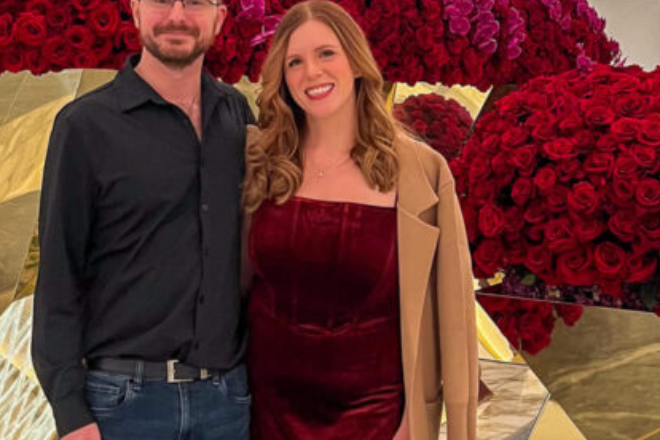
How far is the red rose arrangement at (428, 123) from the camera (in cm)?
378.3
